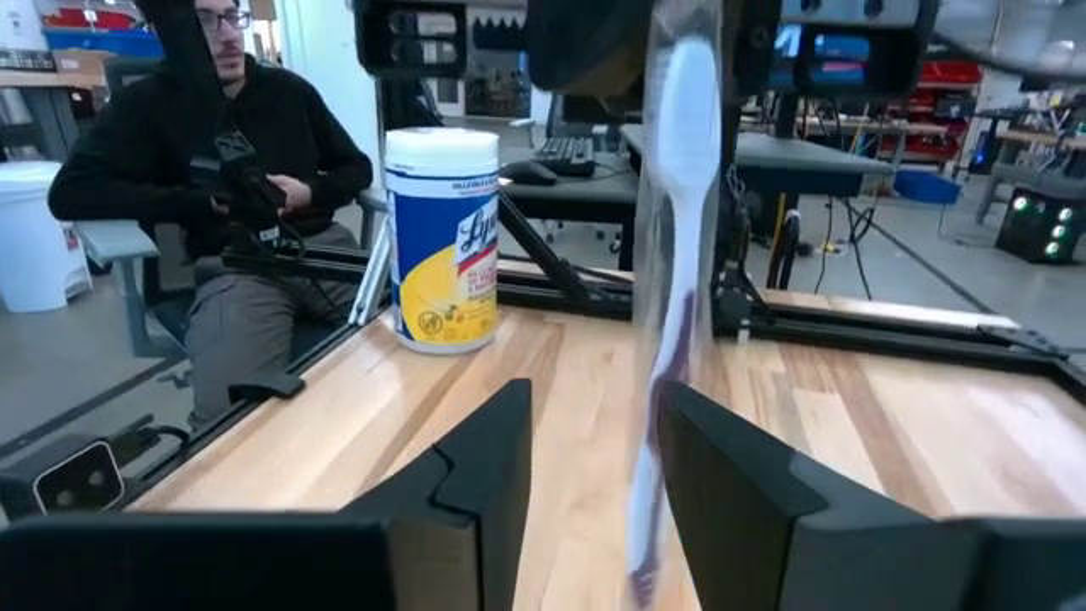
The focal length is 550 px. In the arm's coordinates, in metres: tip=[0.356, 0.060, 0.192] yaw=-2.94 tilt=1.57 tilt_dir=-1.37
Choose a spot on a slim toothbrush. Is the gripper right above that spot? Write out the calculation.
Slim toothbrush: pixel (684, 153)
Where the gripper would land: below the picture
Error right in the picture ≈ 0.020 m
Error up in the picture ≈ 0.032 m
Picture right, in the arm's axes = (cos(yaw), sin(yaw)) = (cos(-2.94), sin(-2.94)) = (-0.980, -0.200)
Picture up, in the arm's axes = (-sin(yaw), cos(yaw)) = (0.200, -0.980)
Move = error right × picture right + error up × picture up = 0.020 × (-0.980, -0.200) + 0.032 × (0.200, -0.980) = (-0.013, -0.035) m
Goal = tip + move = (0.356, 0.060) + (-0.013, -0.035) = (0.343, 0.025) m
Distance to move = √((-0.013)² + (-0.035)²) = 0.037 m
Lined up (within 0.02 m)? 0.037 ≥ 0.02, so no
